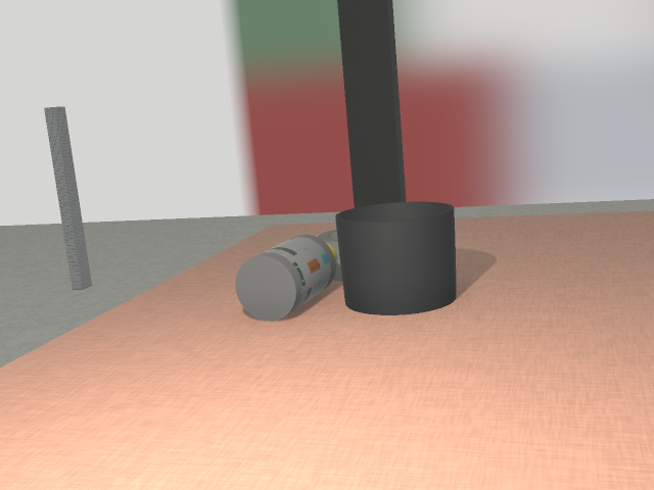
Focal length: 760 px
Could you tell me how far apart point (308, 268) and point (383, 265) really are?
8.5 centimeters.

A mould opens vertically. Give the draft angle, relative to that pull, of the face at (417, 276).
2 deg.

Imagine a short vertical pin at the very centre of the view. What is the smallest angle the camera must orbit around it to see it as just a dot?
79 deg.

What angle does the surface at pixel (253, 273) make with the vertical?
0 deg.

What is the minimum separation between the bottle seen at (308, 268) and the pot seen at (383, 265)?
1.7 centimeters.

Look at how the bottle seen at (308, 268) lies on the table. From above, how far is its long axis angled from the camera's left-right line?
68 deg.

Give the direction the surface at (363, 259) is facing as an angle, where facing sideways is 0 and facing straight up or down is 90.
2 deg.

